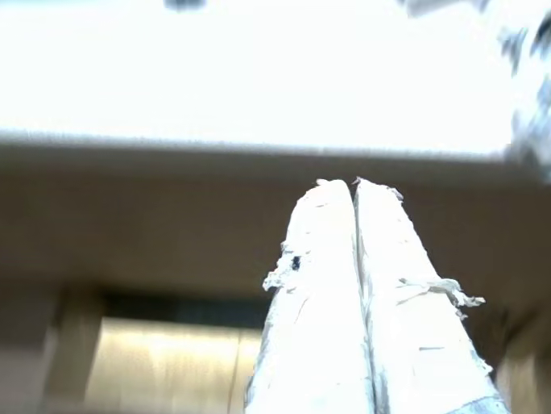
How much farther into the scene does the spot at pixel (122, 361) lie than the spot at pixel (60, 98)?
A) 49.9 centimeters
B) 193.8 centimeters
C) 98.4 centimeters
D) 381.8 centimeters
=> A)
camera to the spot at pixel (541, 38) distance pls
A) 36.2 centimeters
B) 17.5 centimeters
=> A)
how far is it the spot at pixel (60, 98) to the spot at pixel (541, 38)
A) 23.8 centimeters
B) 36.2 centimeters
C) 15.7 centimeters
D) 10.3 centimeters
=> B)
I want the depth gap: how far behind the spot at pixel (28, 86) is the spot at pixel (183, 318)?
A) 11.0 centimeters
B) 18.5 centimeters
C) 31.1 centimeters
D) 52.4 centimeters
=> D)
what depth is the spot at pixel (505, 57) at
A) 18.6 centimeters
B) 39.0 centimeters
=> B)
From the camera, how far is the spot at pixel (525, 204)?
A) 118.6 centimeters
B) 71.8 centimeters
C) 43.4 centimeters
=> C)
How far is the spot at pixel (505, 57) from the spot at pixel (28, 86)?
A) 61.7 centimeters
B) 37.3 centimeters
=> B)
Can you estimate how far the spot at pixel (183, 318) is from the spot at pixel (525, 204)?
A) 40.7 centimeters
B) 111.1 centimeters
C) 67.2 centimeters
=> C)
